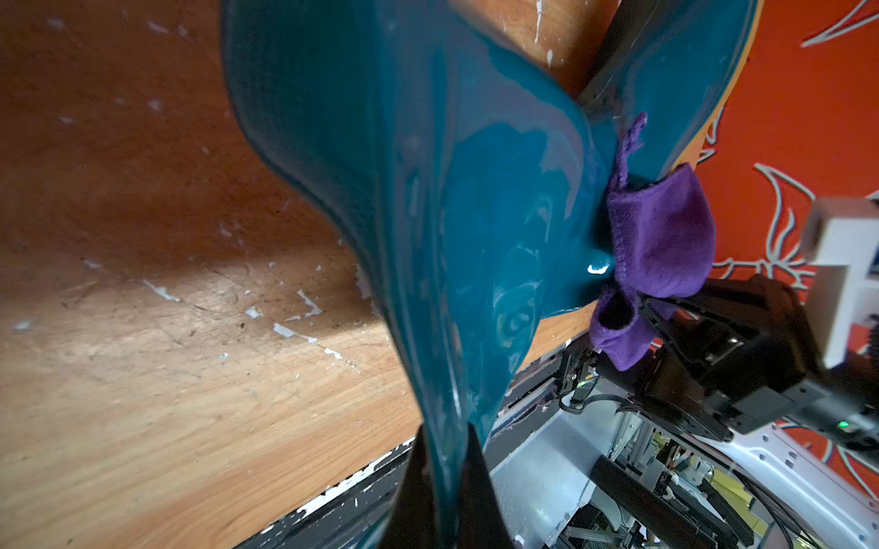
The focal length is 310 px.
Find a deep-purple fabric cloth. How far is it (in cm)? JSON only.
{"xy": [660, 216], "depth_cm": 20.4}
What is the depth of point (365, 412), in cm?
19.3
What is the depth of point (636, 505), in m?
0.679
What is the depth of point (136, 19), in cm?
8.8
